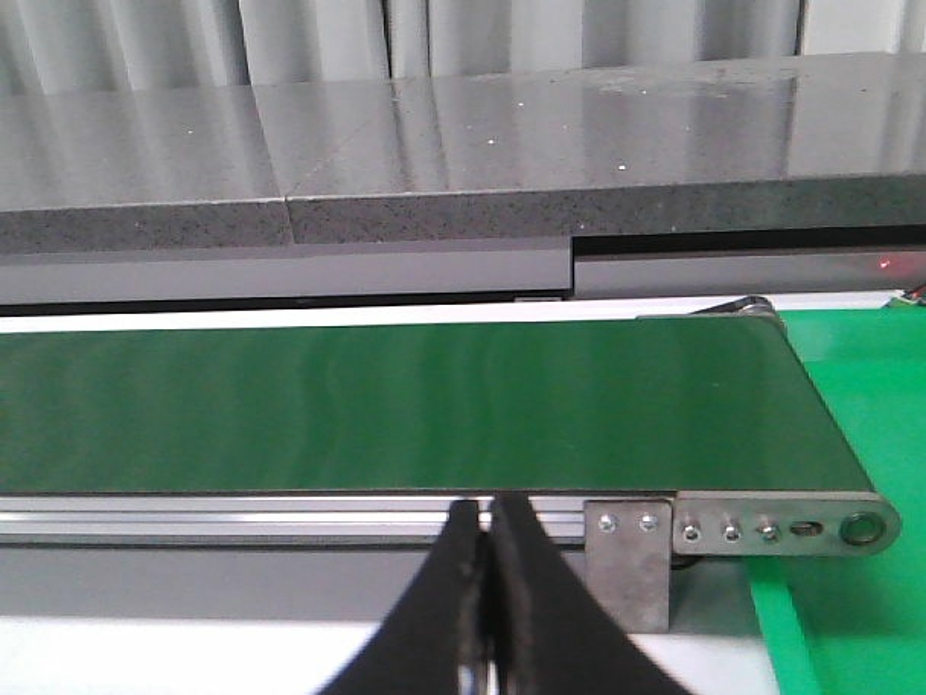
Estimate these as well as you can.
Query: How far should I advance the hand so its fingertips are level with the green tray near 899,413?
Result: Measured along the approach axis, the fingertips are short of the green tray near 899,413 by 11.8 inches.
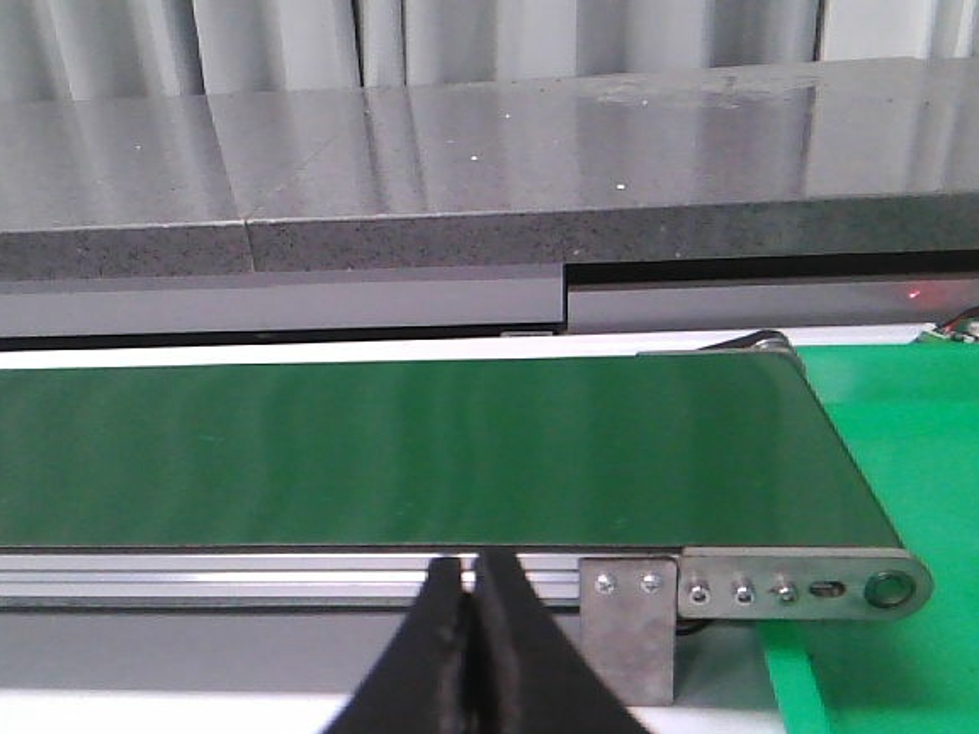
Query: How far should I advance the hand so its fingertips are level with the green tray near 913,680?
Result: Measured along the approach axis, the fingertips are short of the green tray near 913,680 by 6.3 inches.
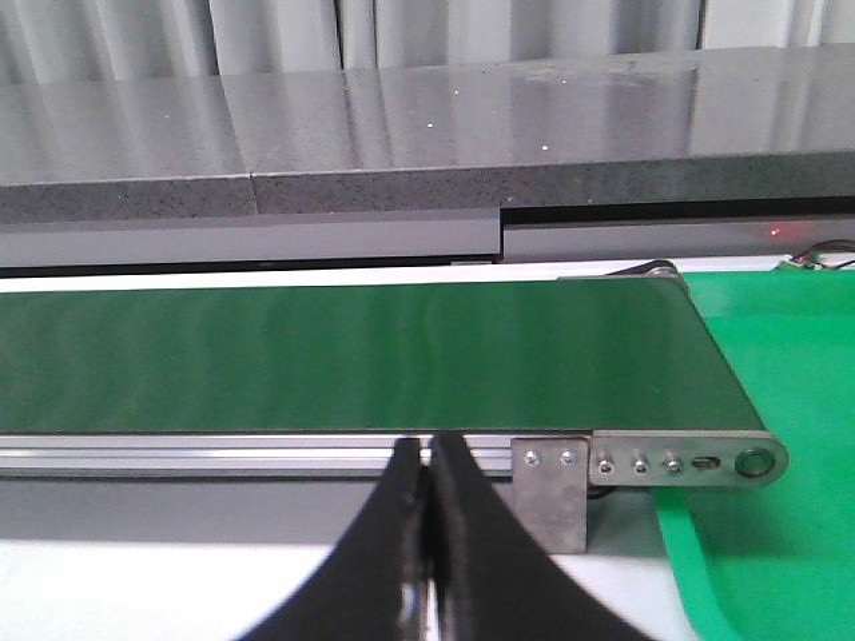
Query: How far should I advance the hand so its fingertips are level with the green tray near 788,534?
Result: Measured along the approach axis, the fingertips are short of the green tray near 788,534 by 6.3 inches.
